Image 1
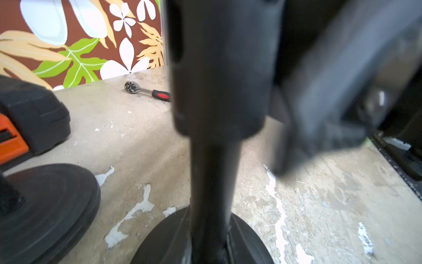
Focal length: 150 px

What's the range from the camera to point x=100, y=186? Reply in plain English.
16.8 cm.

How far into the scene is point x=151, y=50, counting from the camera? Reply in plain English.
Point x=151, y=50 sits about 66.2 cm away.

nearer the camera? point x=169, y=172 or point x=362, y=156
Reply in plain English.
That's point x=169, y=172.

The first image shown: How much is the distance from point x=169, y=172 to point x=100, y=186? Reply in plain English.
roughly 7.7 cm

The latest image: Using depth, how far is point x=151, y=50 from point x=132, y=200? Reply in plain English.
Approximately 67.0 cm.

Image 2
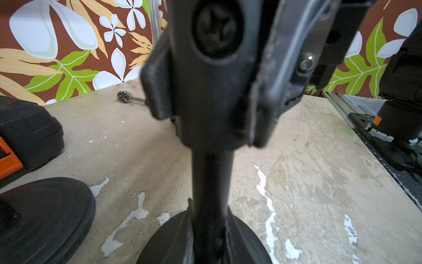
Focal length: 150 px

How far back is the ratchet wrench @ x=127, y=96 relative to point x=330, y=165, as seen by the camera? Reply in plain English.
Approximately 15.2 cm.

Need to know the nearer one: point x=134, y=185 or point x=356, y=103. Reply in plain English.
Point x=134, y=185 is nearer.

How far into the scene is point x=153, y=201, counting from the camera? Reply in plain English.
Approximately 17.2 cm.

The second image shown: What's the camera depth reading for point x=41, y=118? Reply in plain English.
It's roughly 19.1 cm from the lens.

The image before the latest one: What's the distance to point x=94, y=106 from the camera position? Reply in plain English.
Estimated at 31.6 cm.

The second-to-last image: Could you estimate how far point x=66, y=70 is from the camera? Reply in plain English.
Around 40.8 cm.

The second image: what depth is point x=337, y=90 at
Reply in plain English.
That's 54.8 cm.

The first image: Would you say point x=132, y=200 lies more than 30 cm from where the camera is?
no

